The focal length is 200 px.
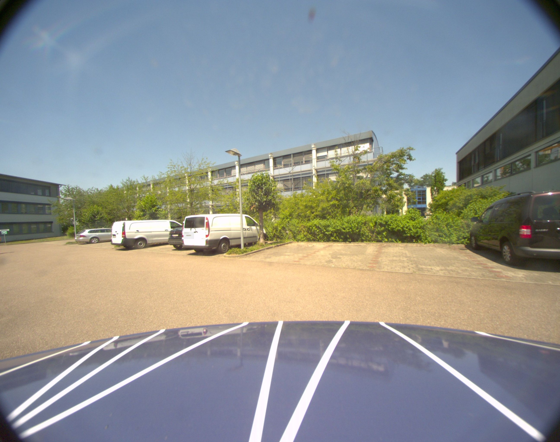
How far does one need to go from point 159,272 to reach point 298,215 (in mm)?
9335

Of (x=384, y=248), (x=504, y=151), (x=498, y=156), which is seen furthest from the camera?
(x=498, y=156)

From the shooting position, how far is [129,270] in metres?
7.52

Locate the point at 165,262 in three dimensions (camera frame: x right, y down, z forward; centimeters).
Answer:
(-509, 172, 866)

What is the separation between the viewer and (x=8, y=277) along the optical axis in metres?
7.51

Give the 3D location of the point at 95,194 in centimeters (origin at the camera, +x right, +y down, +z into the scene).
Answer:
(-3252, -507, 3444)

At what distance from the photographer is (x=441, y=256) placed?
7.36 meters

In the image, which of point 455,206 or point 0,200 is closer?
point 455,206

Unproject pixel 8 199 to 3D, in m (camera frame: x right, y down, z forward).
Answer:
(-40.60, -3.56, 29.27)

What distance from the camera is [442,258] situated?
701cm

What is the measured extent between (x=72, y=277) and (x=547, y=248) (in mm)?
13459

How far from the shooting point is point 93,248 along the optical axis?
15666 mm

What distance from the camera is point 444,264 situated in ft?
20.4

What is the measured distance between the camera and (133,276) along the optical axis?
6607 mm

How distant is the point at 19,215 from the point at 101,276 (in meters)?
42.0

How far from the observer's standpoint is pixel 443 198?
63.3 feet

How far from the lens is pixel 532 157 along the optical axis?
12.2m

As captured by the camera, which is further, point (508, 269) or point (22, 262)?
point (22, 262)

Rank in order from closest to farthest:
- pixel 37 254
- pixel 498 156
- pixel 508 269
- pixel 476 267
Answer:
pixel 508 269 < pixel 476 267 < pixel 37 254 < pixel 498 156

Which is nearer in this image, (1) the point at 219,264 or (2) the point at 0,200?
(1) the point at 219,264

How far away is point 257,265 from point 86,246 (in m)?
19.6

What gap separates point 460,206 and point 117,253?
76.4 feet

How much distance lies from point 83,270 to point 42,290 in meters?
2.40
